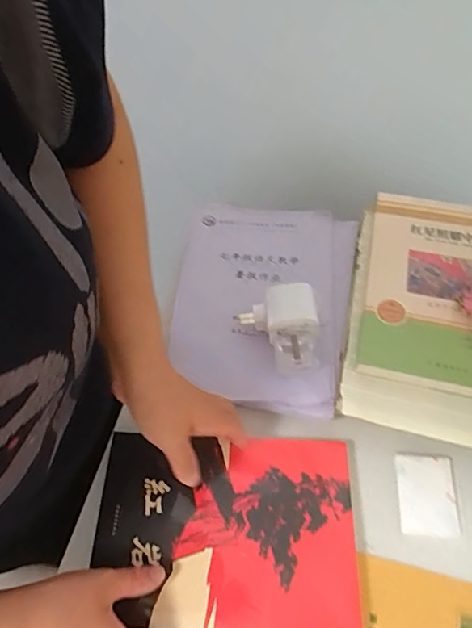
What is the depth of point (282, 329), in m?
0.451
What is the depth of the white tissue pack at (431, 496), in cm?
43.9
